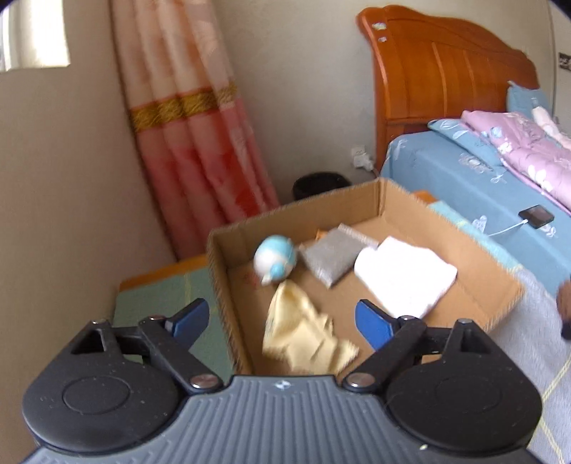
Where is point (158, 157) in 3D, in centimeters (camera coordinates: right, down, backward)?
(-31.7, -21.1, -61.2)

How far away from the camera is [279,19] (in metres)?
0.784

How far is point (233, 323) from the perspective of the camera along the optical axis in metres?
0.226

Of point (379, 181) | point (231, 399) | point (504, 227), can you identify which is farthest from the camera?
point (504, 227)

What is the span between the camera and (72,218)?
0.272m

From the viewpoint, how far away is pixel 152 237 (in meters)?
0.602

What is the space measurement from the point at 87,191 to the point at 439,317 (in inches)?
19.26

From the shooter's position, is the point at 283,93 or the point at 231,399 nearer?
the point at 231,399

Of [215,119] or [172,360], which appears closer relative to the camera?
[172,360]

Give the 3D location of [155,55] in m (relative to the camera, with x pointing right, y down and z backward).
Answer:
(-0.310, -0.448, -0.479)

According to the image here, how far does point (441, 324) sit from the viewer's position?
0.219 m

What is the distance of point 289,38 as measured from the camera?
2.763 feet

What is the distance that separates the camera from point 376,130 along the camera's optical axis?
107.5 cm

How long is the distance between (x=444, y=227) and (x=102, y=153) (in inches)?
21.53

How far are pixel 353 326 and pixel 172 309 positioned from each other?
0.213 metres

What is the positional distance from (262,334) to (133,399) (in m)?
0.209

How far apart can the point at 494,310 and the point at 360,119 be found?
1136mm

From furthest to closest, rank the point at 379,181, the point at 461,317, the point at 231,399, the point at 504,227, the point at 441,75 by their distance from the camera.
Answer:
the point at 441,75 > the point at 504,227 > the point at 379,181 > the point at 461,317 > the point at 231,399

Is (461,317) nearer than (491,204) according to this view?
Yes

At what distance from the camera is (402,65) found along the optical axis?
2.813 feet

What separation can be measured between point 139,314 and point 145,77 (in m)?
0.558

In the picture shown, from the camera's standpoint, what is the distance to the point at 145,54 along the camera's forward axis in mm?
469

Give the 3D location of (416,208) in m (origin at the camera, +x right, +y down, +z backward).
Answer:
(0.164, -0.037, -0.294)
